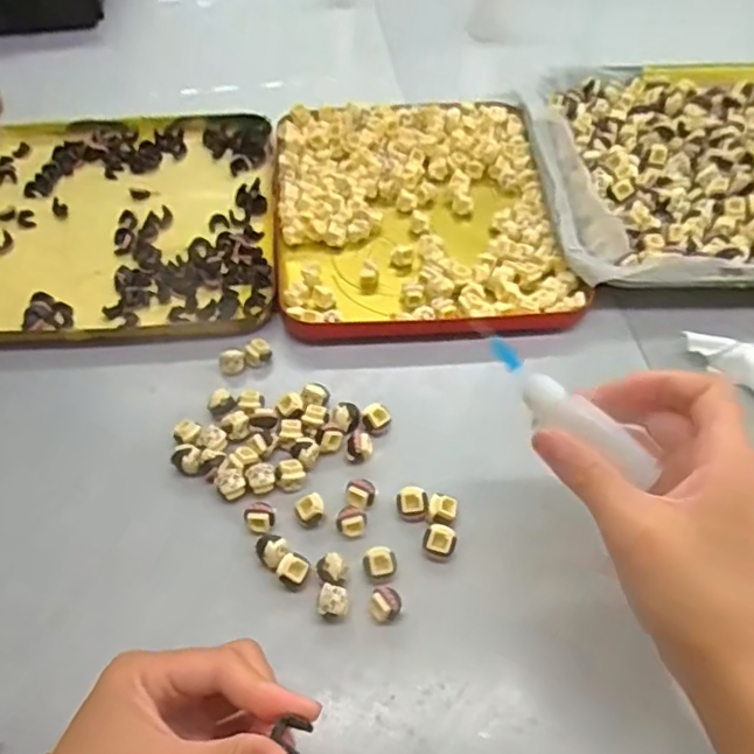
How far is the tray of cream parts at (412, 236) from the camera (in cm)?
47.9
